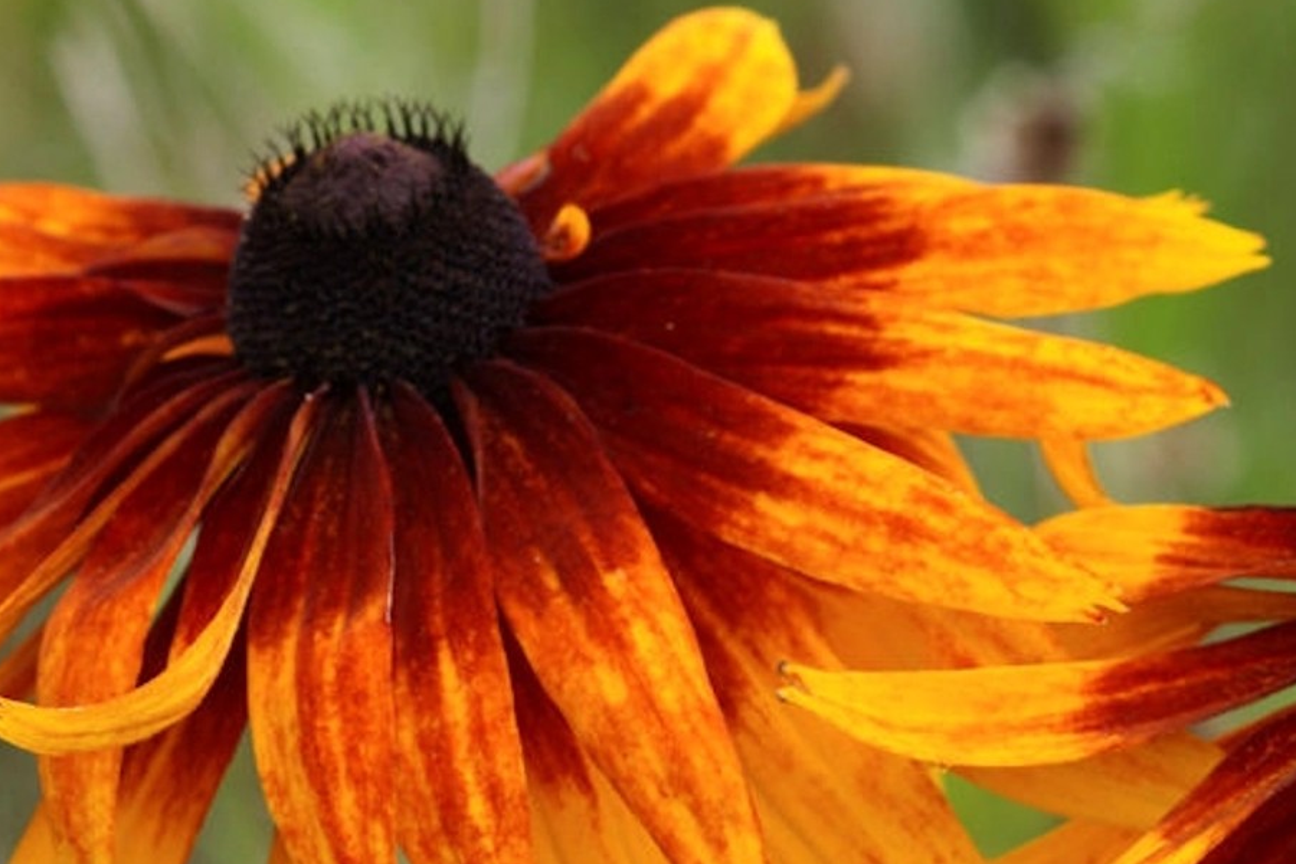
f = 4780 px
Q: Hey, how wide's the flower disc floret at pixel <379, 255>? (in centimetres)
A: 1.7 centimeters
Q: How far away does the flower at pixel <385, 608> sit from the point where this was shot? (in centimetres)
A: 25.8 centimeters
